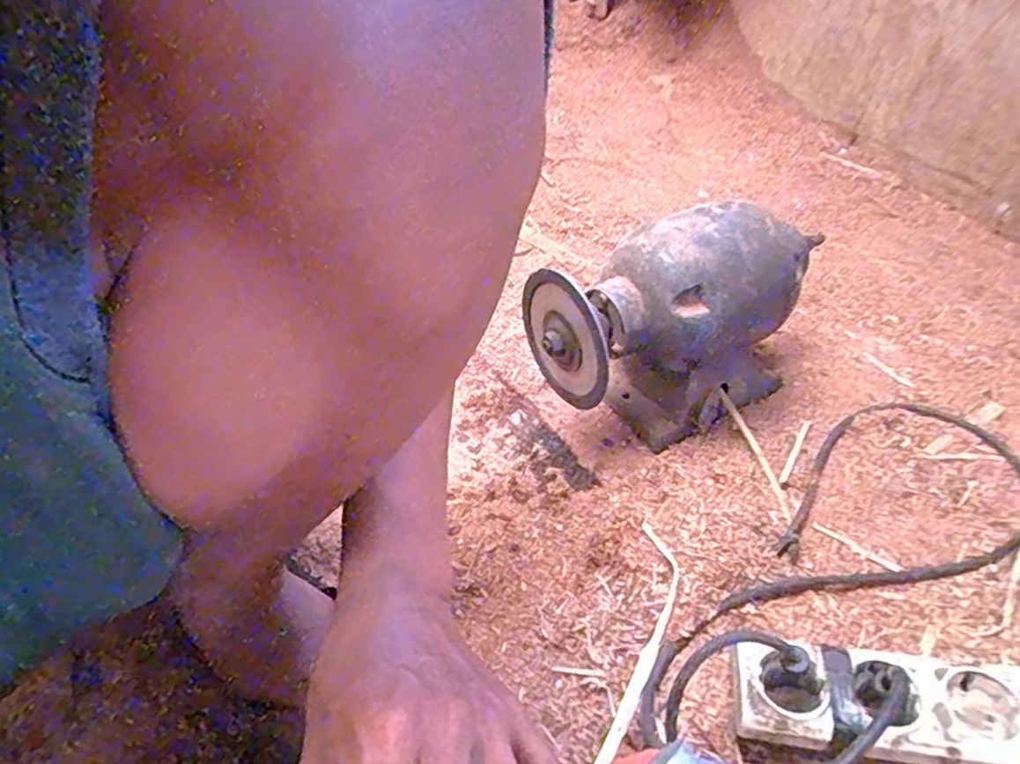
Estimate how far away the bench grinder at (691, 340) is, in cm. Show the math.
Edge pixels: (534, 360), (824, 235)
Real size ≈ 29.3 cm
Size in pixels = √((824 - 534)² + (360 - 235)²) = 316 px
Focal length ≈ 650 px
Depth = focal length × real size / size in pixels = 650 × 29.3 / 316 = 60.3 cm
